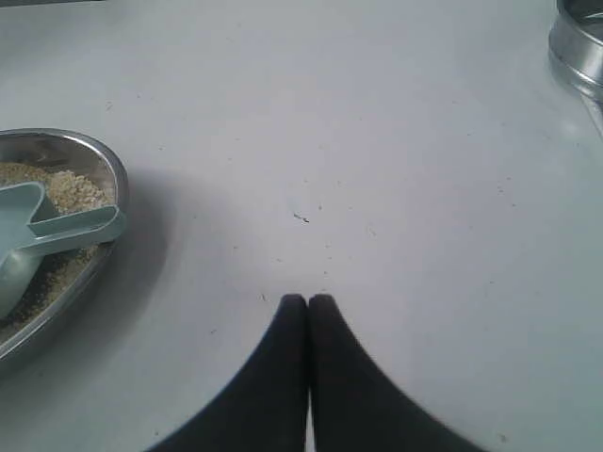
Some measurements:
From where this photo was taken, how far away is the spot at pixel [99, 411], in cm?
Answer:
Approx. 23.6 centimetres
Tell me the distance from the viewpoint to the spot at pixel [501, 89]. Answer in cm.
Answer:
Approx. 41.9 centimetres
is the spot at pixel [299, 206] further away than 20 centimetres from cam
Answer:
Yes
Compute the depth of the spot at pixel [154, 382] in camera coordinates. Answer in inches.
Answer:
Approx. 9.6 inches
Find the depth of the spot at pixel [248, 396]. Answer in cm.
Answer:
Approx. 7.3 centimetres
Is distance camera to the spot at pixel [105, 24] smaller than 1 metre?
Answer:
Yes
